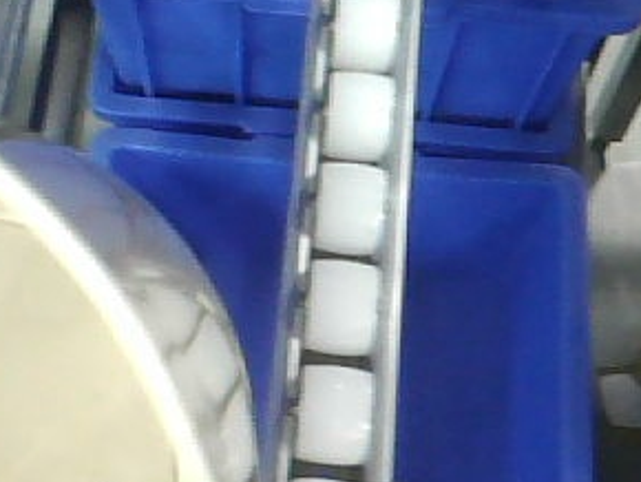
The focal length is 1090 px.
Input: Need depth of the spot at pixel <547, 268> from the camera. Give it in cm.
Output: I'd say 76 centimeters.
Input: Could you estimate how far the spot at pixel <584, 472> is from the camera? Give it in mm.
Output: Roughly 672 millimeters from the viewpoint.
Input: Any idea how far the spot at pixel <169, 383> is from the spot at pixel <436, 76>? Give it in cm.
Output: My estimate is 63 centimeters.
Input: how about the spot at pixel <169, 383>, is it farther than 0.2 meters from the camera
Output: No
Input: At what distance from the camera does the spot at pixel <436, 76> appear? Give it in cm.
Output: It's about 72 centimeters away.
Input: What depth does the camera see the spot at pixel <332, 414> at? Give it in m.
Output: Around 0.33 meters.
